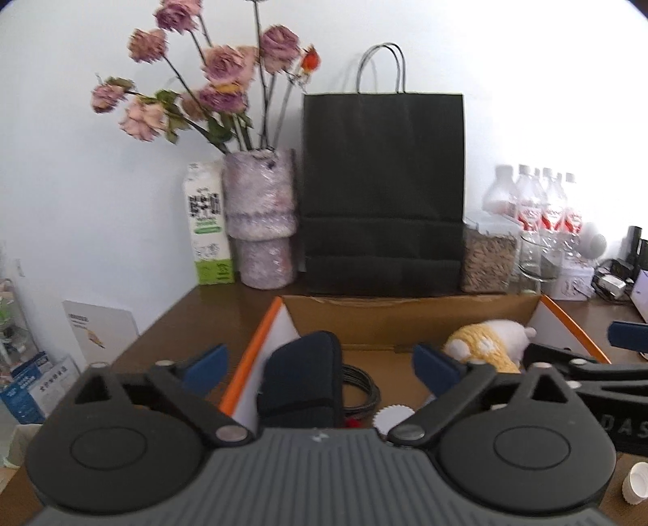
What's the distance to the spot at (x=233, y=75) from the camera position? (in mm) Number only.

327

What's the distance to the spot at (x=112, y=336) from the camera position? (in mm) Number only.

836

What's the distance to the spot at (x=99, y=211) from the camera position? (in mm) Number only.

674

